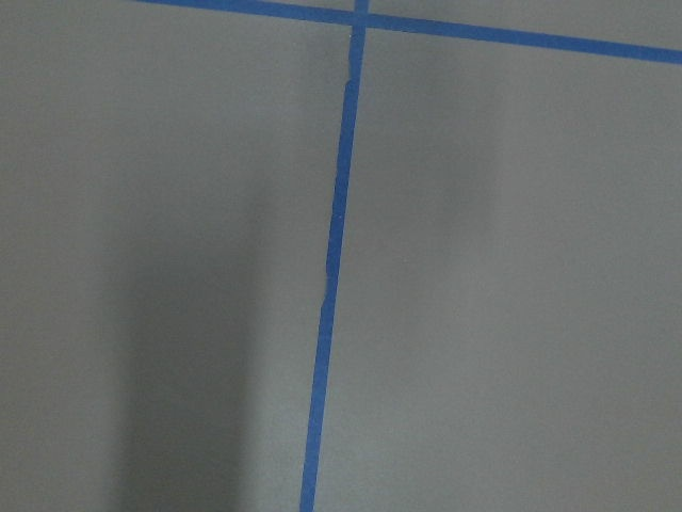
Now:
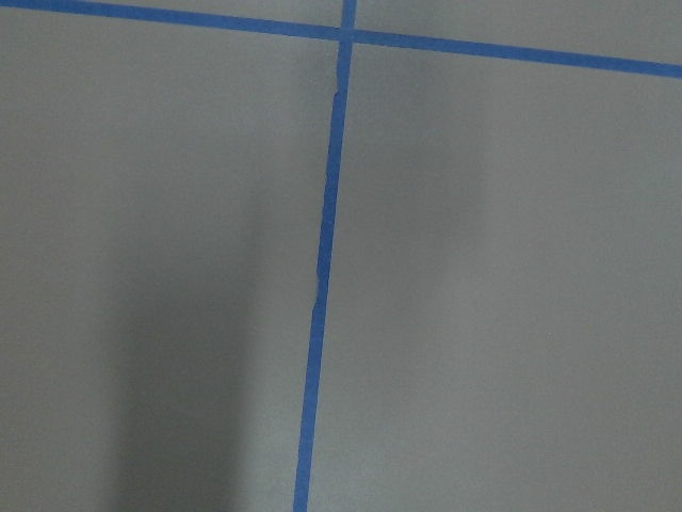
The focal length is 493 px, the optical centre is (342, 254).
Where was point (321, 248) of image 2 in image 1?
[330, 243]
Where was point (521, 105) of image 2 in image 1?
[541, 95]
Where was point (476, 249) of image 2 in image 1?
[491, 246]
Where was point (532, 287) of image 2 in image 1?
[547, 286]
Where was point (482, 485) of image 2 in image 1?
[491, 486]
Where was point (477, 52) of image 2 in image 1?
[497, 39]
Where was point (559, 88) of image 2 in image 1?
[582, 77]
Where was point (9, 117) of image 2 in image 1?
[7, 104]
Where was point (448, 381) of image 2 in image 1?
[458, 381]
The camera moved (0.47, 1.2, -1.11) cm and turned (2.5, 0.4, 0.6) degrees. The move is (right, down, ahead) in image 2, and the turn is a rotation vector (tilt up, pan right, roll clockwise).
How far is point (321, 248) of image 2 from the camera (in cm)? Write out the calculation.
In image 1: (330, 243)
Lens distortion: small
Corrected for the turn = (330, 243) rotated by (-2.5, -0.4, -0.6) degrees = (327, 265)
Shift in y = 265 - 248 = 17 px
Pixels from centre = 265 - 254 = 11 px
Depth = (focal length * move down - pixels from centre * move ahead) / shift = (493 * 1.2 - 11 * (-1.11)) / 17 = (591.6 - (-12.21)) / 17 = 603.81 / 17 = 35.5 cm
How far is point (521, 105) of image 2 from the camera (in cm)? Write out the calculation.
In image 1: (541, 95)
Lens distortion: small
Corrected for the turn = (541, 95) rotated by (-2.5, -0.4, -0.6) degrees = (533, 117)
Shift in x = 533 - 521 = 12 px
Pixels from centre = 533 - 342 = 191 px
Depth = (focal length * move right - pixels from centre * move ahead) / shift = (493 * 0.47 - 191 * (-1.11)) / 12 = (231.71 - (-212.01)) / 12 = 443.72 / 12 = 37.0 cm
